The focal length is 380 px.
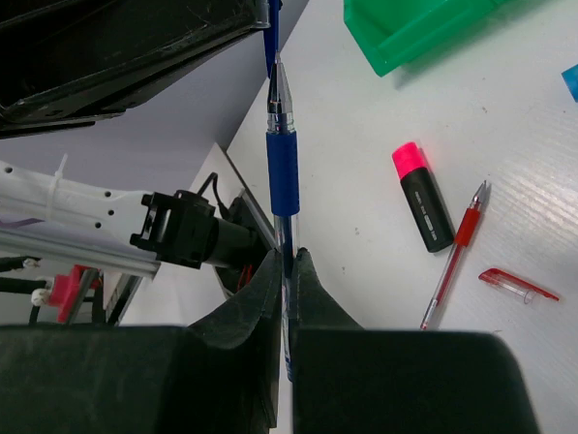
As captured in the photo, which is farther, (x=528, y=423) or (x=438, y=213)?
(x=438, y=213)

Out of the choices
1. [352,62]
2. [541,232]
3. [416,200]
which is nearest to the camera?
[541,232]

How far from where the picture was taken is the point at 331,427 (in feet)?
0.095

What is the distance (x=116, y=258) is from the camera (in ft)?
2.530

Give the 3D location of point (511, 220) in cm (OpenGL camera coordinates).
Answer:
(16.1, -0.2, -26.6)

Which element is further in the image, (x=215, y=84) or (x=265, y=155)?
(x=215, y=84)

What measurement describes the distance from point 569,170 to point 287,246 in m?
0.220

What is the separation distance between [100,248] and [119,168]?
169 mm

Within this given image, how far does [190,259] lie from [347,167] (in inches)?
8.24

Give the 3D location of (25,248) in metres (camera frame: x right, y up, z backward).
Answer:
(-0.462, -0.055, -0.680)

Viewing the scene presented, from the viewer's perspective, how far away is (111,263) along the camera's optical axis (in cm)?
76.9

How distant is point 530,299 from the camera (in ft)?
0.796

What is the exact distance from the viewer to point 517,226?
0.262m

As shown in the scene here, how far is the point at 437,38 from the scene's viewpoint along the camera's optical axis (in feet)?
1.121

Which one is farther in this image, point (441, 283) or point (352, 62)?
point (352, 62)

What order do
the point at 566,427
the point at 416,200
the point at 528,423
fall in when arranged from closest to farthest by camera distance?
the point at 528,423, the point at 566,427, the point at 416,200

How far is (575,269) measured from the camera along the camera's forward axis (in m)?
0.227

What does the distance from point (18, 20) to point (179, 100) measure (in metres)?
0.599

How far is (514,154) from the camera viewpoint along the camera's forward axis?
0.910 ft

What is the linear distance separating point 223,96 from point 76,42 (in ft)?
2.007

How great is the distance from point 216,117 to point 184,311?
0.355 meters

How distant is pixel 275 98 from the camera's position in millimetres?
115

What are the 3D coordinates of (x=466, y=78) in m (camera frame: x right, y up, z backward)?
(0.159, 0.124, -0.332)
